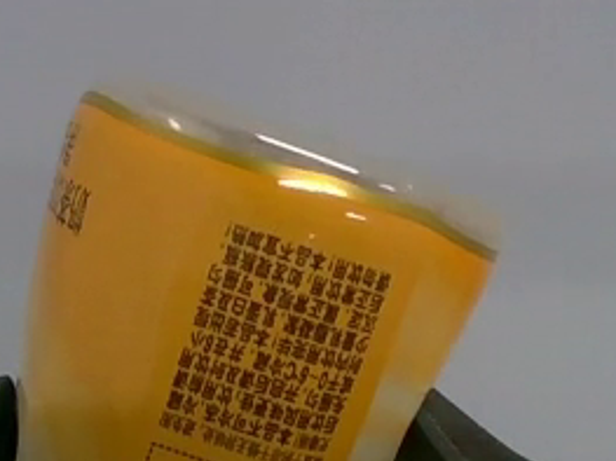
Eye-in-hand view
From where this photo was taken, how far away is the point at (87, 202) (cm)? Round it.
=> 11
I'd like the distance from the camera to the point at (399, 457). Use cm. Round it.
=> 12
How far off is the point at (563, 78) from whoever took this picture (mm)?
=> 451
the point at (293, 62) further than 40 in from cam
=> no
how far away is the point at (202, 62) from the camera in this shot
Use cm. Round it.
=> 44
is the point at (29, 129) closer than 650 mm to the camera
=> yes
